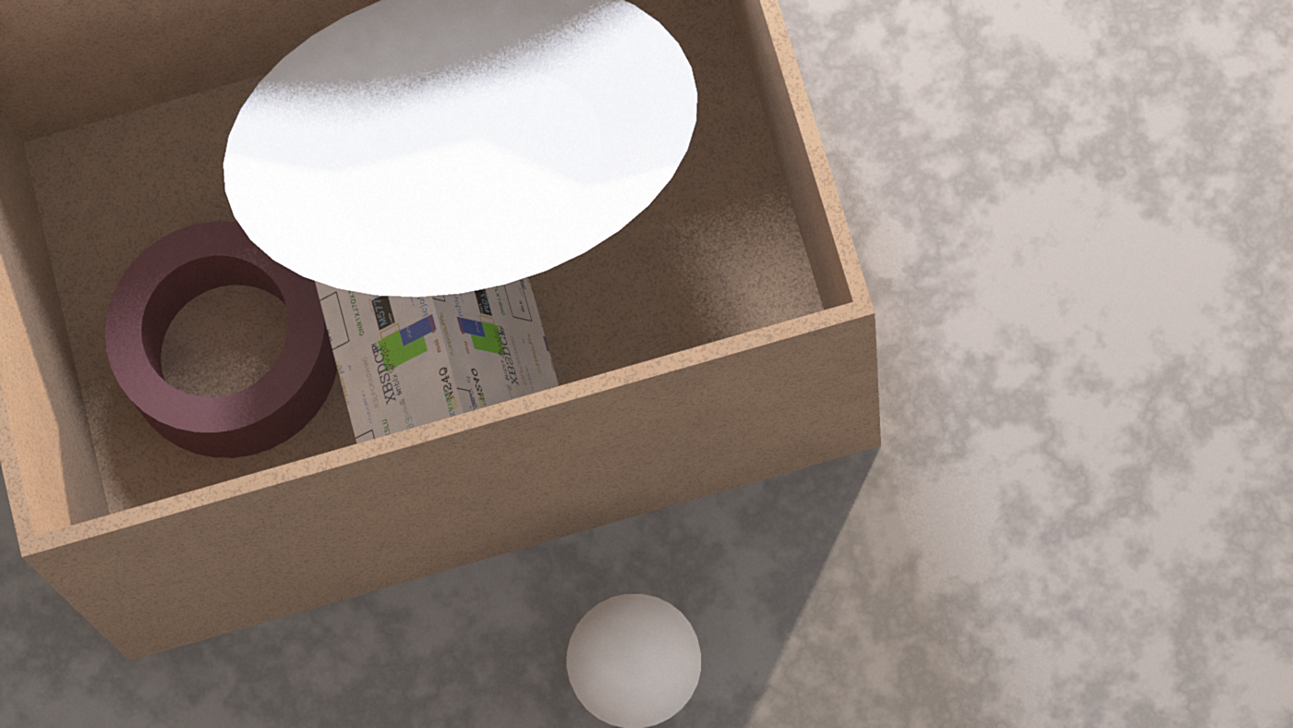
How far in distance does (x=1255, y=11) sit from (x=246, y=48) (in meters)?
0.532

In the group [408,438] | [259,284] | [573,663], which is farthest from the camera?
[259,284]

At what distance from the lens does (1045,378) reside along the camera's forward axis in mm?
1774

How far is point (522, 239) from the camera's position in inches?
64.02

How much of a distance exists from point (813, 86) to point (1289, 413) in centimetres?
30.3

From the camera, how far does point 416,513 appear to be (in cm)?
165.9

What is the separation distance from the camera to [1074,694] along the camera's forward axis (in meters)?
1.724

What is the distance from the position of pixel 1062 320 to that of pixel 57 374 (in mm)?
514

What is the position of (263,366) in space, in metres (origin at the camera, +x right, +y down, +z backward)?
(-0.200, 0.001, -1.805)

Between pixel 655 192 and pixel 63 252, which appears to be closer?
pixel 655 192

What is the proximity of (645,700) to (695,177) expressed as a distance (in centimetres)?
29.5

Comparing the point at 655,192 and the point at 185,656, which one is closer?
the point at 655,192

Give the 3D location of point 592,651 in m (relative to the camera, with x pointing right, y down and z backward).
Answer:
(-0.026, 0.140, -1.687)

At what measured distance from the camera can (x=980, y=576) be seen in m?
1.746

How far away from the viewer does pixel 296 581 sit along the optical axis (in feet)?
5.623

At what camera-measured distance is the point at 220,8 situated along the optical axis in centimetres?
176.6

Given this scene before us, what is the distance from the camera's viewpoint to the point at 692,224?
1.810m
